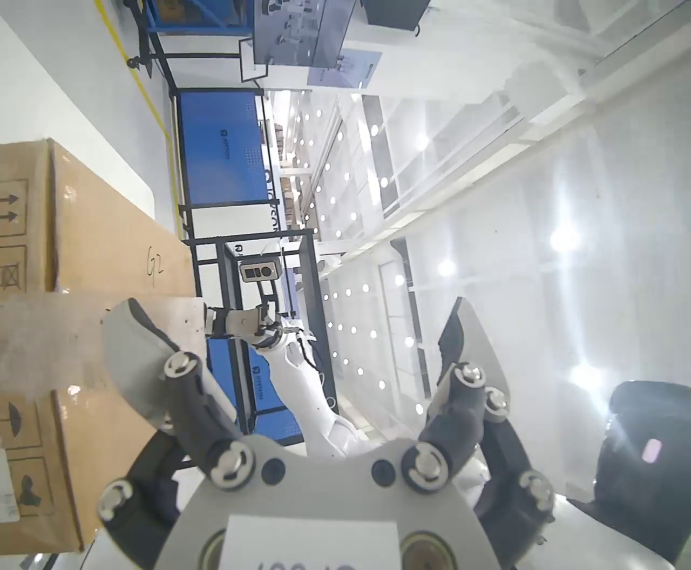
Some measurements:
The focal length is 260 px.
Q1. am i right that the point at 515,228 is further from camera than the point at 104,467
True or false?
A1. True

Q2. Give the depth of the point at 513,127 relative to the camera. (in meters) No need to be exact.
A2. 3.6 m

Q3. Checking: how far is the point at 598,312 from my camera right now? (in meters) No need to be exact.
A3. 3.4 m

